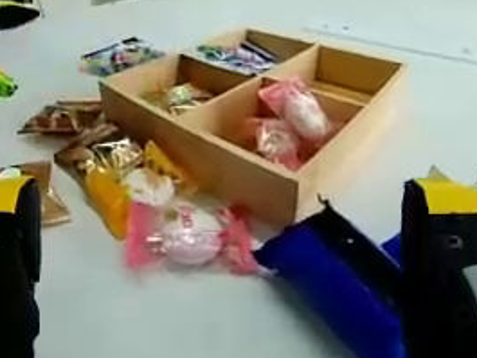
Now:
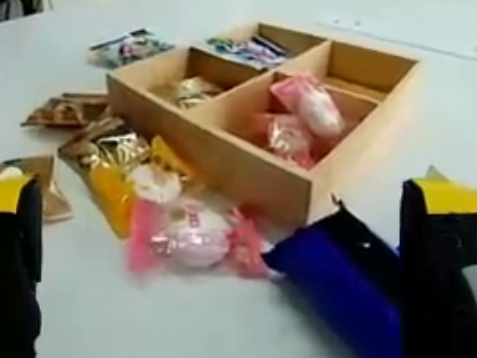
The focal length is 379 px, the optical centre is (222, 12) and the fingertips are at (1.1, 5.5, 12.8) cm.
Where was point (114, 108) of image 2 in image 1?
[107, 115]
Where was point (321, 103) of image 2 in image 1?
[307, 107]
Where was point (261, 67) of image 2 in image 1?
[250, 73]
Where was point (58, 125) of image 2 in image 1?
[54, 132]
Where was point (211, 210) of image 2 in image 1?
[203, 211]
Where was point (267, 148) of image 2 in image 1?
[255, 151]
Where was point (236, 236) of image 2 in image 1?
[227, 235]
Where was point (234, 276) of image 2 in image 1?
[227, 273]
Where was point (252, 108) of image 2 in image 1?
[242, 113]
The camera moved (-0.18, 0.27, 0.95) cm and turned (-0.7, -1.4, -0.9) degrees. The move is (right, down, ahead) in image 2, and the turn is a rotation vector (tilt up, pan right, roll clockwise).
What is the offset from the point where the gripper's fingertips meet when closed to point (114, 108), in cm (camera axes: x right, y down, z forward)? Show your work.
Match in image 1: (107, 115)
Lens distortion: small
Without the rotation = (107, 115) rotated by (0.7, 1.4, 0.9) degrees = (116, 108)
Parallax in x = 116 - 114 = 2 px, too small to triangulate
Depth by eye ≈ 31.2 cm
Right of the camera ≈ -9.3 cm
Down from the camera ≈ 8.4 cm
From the fingertips = (right, down, depth) - fingertips = (-9.3, 8.4, 31.2) - (1.1, 5.5, 12.8) = (-10.4, 2.9, 18.4) cm
Between the fingers? no
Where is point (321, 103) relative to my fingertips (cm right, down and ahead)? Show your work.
Match in image 1: (307, 107)
Lens distortion: small
Without the rotation = (307, 107) rotated by (0.7, 1.4, 0.9) degrees = (315, 104)
Parallax in x = 315 - 321 = -6 px, too small to triangulate
Depth by eye ≈ 24.2 cm
Right of the camera ≈ 6.6 cm
Down from the camera ≈ 6.1 cm
From the fingertips = (right, down, depth) - fingertips = (6.6, 6.1, 24.2) - (1.1, 5.5, 12.8) = (5.5, 0.6, 11.4) cm
Between the fingers? no
